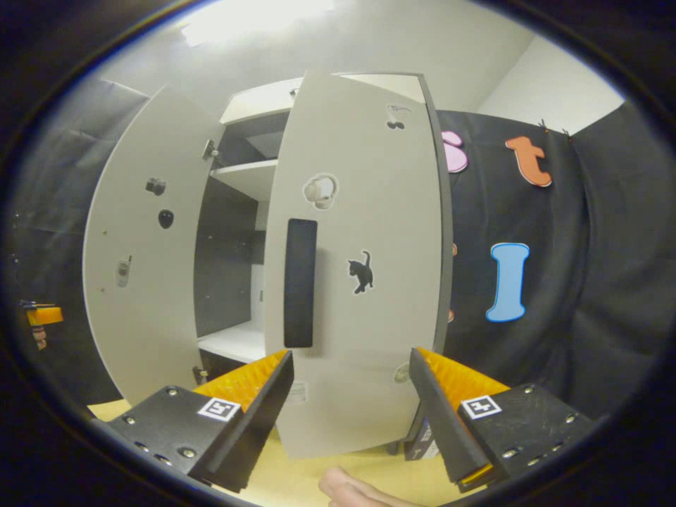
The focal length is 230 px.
<question>If I'm looking through this camera, how far away is the spot at pixel (430, 198)? No need to be exact. Write numbers in words.</question>
<answer>three hundred twenty-one millimetres</answer>
<question>If I'm looking through this camera, how far away is the spot at pixel (348, 271)? No need to be exact. Write numbers in words.</question>
<answer>two hundred eighty-four millimetres</answer>
<question>If I'm looking through this camera, how far away is the spot at pixel (272, 236)? No need to be exact. Write numbers in words.</question>
<answer>two hundred fifty-seven millimetres</answer>
<question>If I'm looking through this camera, how far away is the spot at pixel (322, 179)? No need to be exact. Write numbers in words.</question>
<answer>two hundred seventy-seven millimetres</answer>
